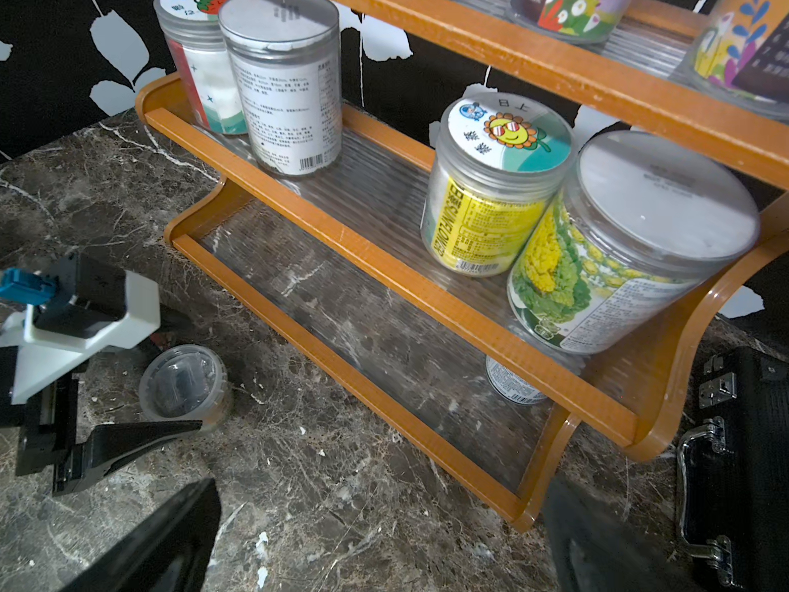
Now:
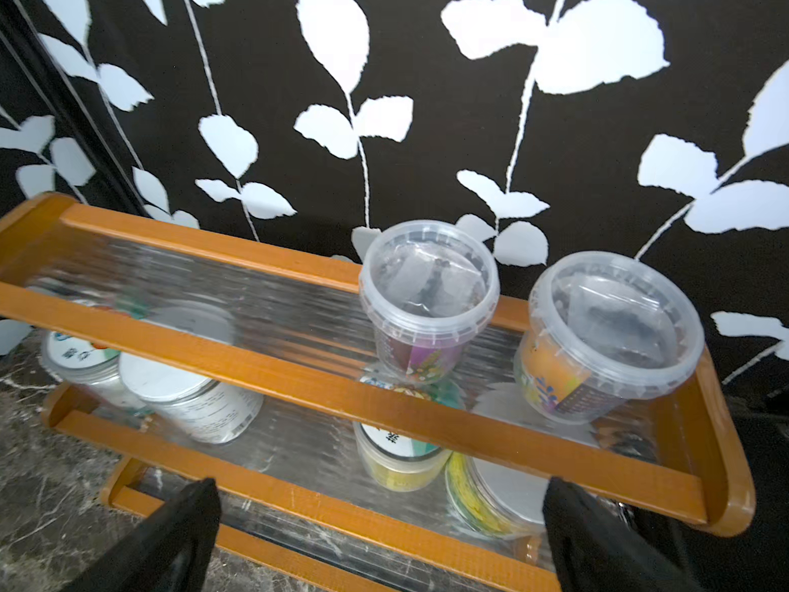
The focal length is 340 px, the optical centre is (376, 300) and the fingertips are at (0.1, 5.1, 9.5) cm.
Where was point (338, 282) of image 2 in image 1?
out of view
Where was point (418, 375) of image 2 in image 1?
[561, 10]
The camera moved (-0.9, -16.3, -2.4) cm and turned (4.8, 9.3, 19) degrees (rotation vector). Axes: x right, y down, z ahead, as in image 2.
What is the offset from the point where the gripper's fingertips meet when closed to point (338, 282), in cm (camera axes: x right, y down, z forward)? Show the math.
Match in image 1: out of view, so can't triangulate
Depth ≈ 24.6 cm
Right of the camera = (x - centre x) * depth / focal length = (338 - 376) * 24.6 / 340 = -2.7 cm
Down from the camera = (y - centre y) * depth / focal length = (282 - 300) * 24.6 / 340 = -1.3 cm
From the fingertips = (right, down, depth) - fingertips = (-2.7, -1.3, 24.6) - (0.1, 5.1, 9.5) = (-2.8, -6.4, 15.1) cm
Between the fingers? no
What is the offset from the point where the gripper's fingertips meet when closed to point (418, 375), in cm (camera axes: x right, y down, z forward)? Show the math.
Match in image 1: (561, 10)
Lens distortion: small
Without the rotation = (561, 10) rotated by (-4.8, -9.3, -19) degrees = (400, 38)
Shift in y = 38 - 375 = -337 px
Pixels from centre = 38 - 300 = -262 px
Depth = (focal length * move down - pixels from centre * move ahead) / shift = (340 * (-16.3) - (-262) * (-2.4)) / (-337) = (-5542 - 628.8) / (-337) = -6170.8 / (-337) = 18.3 cm
Right of the camera ≈ 2.2 cm
Down from the camera ≈ 3.7 cm
From the fingertips = (right, down, depth) - fingertips = (2.2, 3.7, 18.3) - (0.1, 5.1, 9.5) = (2.1, -1.4, 8.8) cm
Between the fingers? no
